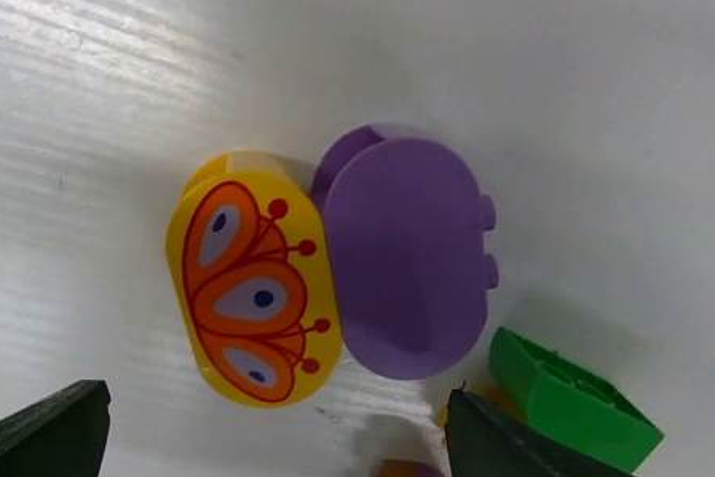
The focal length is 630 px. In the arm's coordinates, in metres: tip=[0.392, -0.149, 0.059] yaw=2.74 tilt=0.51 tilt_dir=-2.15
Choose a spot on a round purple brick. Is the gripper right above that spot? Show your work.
Round purple brick: at (409, 254)
Going straight down, the gripper lands at: (269, 371)
Gap right in the picture ≈ 0.035 m
Gap up in the picture ≈ 0.031 m
Picture right, in the arm's axes = (cos(yaw), sin(yaw)) = (cos(2.74), sin(2.74)) = (-0.920, 0.391)
Picture up, in the arm's axes = (-sin(yaw), cos(yaw)) = (-0.391, -0.920)
Move = gap right × picture right + gap up × picture up = 0.035 × (-0.920, 0.391) + 0.031 × (-0.391, -0.920) = (-0.044, -0.015) m
New position = tip + move = (0.392, -0.149) + (-0.044, -0.015) = (0.348, -0.164) m
Distance to move = √((-0.044)² + (-0.015)²) = 0.046 m
Lined up (within 0.02 m)? 0.046 ≥ 0.02, so no
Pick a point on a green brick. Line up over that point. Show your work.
Green brick: at (573, 398)
Going straight down, the gripper lands at: (269, 371)
Gap right in the picture ≈ 0.085 m
Gap up in the picture ≈ -0.012 m
Picture right, in the arm's axes = (cos(yaw), sin(yaw)) = (cos(2.74), sin(2.74)) = (-0.920, 0.391)
Picture up, in the arm's axes = (-sin(yaw), cos(yaw)) = (-0.391, -0.920)
Move = gap right × picture right + gap up × picture up = 0.085 × (-0.920, 0.391) + (-0.012) × (-0.391, -0.920) = (-0.074, 0.044) m
New position = tip + move = (0.392, -0.149) + (-0.074, 0.044) = (0.318, -0.105) m
Distance to move = √((-0.074)² + 0.044²) = 0.086 m
Lined up to begin with (within 0.02 m)? 0.086 ≥ 0.02, so no
